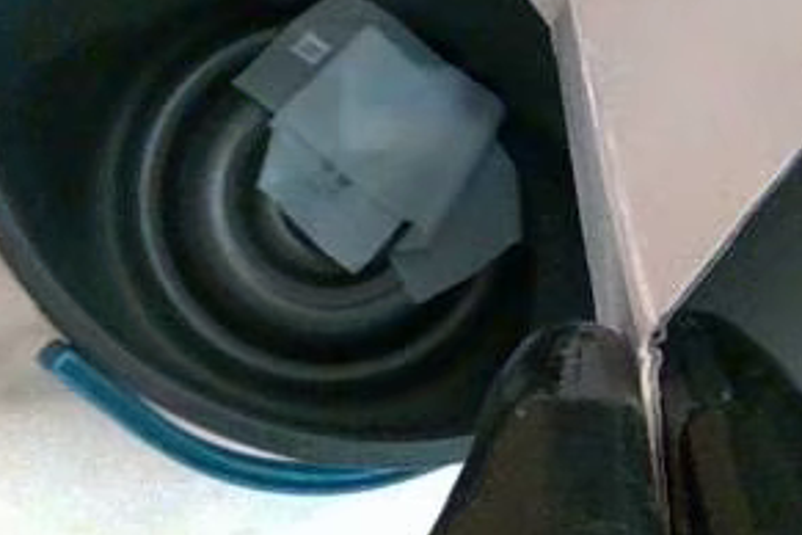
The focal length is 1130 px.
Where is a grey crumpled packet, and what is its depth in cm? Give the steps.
Pixel: (378, 150)
Endpoints: (275, 42), (491, 259)
Span in the image = sqrt((491 - 275)^2 + (259 - 42)^2) = 306 px
Actual span: about 17.3 cm
Depth = focal length * actual span / span in the image = 1130 * 17.3 / 306 = 63.9 cm
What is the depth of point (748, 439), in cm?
7.2
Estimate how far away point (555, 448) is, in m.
0.07
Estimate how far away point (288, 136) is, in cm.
62.9
